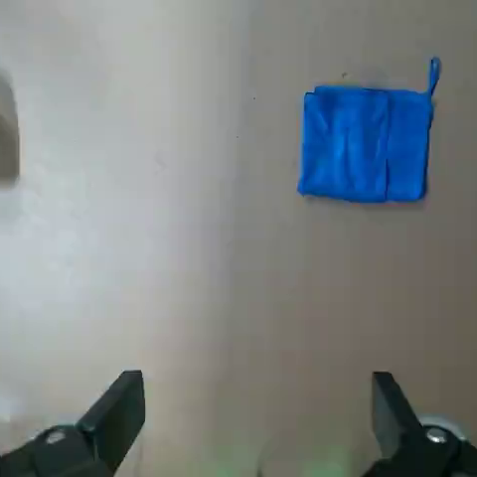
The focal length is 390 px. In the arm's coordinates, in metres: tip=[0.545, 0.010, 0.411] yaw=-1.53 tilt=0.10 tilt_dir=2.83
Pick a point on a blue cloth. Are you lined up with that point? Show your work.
Blue cloth: pixel (365, 136)
Going straight down, the gripper lands at: (286, 219)
Offset right in the image ≈ 0.106 m
Offset up in the image ≈ 0.114 m
Image right, in the arm's axes = (cos(yaw), sin(yaw)) = (cos(-1.53), sin(-1.53)) = (0.041, -0.999)
Image up, in the arm's axes = (-sin(yaw), cos(yaw)) = (0.999, 0.041)
Move = offset right · image right + offset up · image up = 0.106 · (0.041, -0.999) + 0.114 · (0.999, 0.041) = (0.118, -0.101) m
New position = tip + move = (0.545, 0.010) + (0.118, -0.101) = (0.663, -0.091) m
Length of the move = √(0.118² + (-0.101)²) = 0.155 m
Lined up (within 0.02 m)? 0.155 ≥ 0.02, so no
